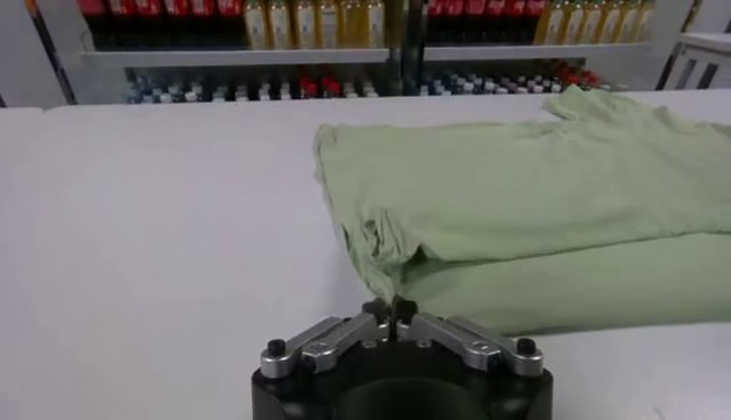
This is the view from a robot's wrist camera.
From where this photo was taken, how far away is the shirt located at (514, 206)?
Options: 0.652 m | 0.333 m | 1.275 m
0.333 m
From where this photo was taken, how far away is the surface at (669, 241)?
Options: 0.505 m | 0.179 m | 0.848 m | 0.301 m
0.301 m
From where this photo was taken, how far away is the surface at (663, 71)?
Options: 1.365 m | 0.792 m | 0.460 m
1.365 m
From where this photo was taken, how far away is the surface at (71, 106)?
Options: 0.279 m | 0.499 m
0.499 m
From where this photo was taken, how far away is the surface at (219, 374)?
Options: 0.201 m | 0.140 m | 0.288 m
0.201 m
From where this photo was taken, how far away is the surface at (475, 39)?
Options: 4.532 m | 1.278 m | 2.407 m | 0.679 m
1.278 m
